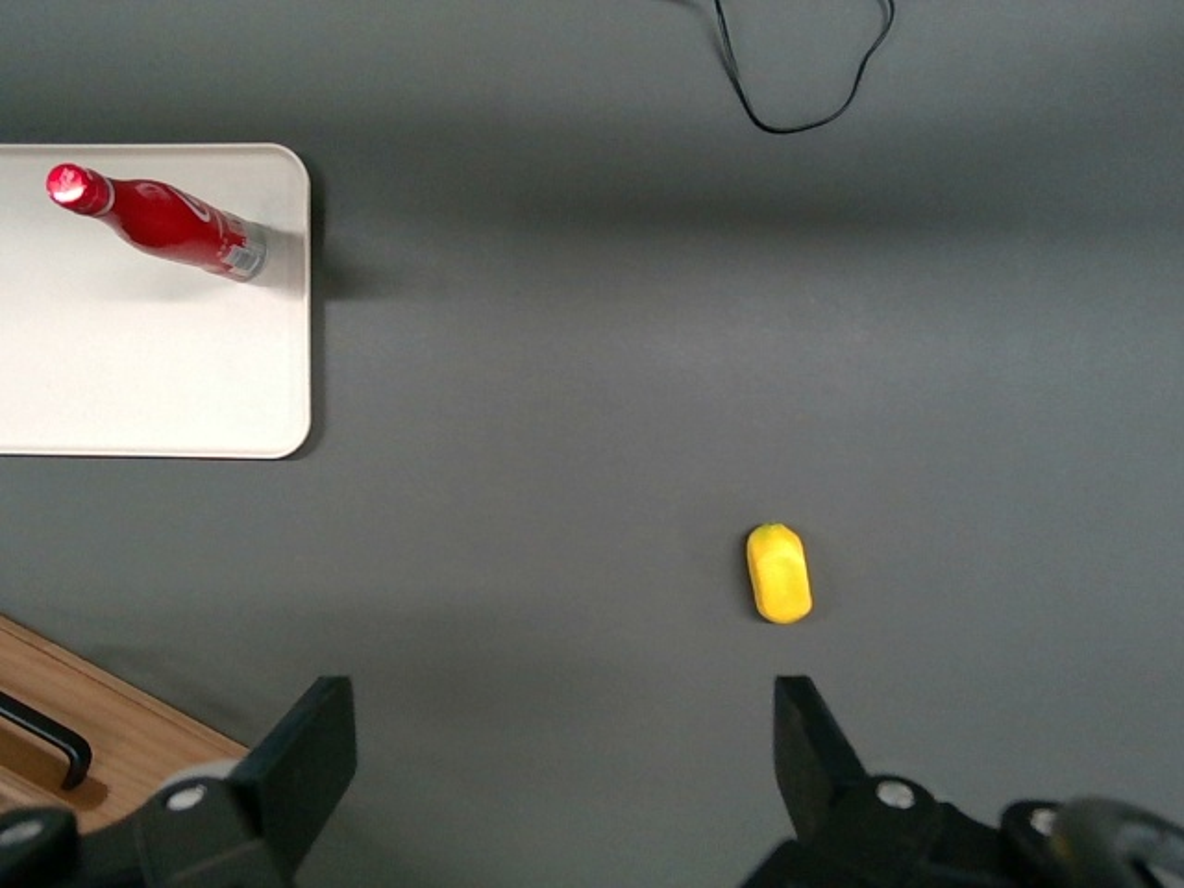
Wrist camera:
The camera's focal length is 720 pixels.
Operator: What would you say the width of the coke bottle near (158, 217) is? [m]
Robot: 0.049 meters
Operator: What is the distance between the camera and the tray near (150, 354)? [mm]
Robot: 618 millimeters
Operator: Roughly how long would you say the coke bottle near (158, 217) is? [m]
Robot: 0.172 meters
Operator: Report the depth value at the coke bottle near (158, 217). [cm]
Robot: 48.0 centimeters
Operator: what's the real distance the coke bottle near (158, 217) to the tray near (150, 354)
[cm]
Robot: 18.2 centimeters
